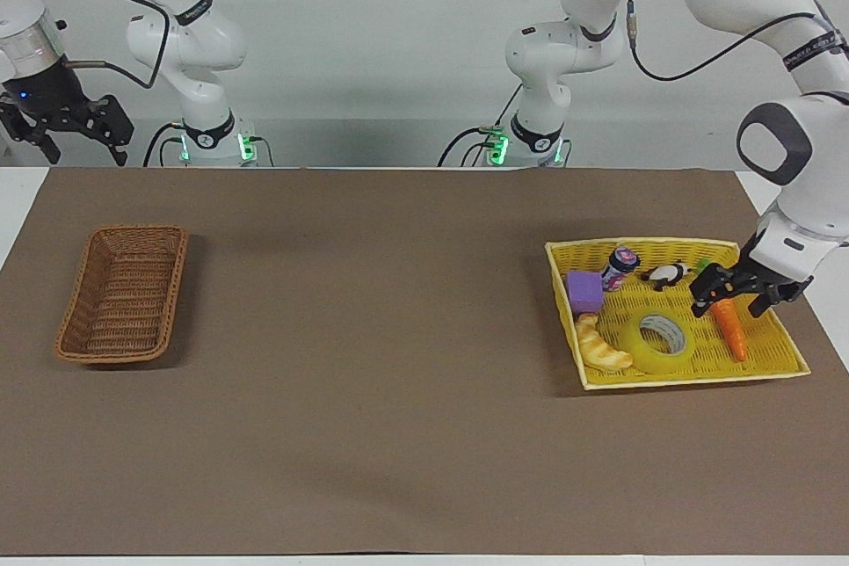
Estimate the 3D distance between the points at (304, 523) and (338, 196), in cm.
67.3
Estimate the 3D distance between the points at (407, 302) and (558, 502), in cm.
41.9
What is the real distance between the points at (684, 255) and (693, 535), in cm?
51.9
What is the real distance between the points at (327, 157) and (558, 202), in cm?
107.4
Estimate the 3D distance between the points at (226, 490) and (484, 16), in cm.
146.8
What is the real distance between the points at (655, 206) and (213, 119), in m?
1.01
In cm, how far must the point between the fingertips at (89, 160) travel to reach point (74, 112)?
9.9
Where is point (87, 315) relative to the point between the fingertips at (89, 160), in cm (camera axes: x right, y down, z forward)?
-13.0, 23.0, 25.0
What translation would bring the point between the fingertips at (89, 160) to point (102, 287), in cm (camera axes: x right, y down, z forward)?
-12.2, 18.2, 29.2
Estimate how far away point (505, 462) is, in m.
0.86
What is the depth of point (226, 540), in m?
0.79
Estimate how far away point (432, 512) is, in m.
0.80
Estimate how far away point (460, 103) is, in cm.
186.7
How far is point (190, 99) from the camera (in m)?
1.21
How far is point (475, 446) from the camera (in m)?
0.87
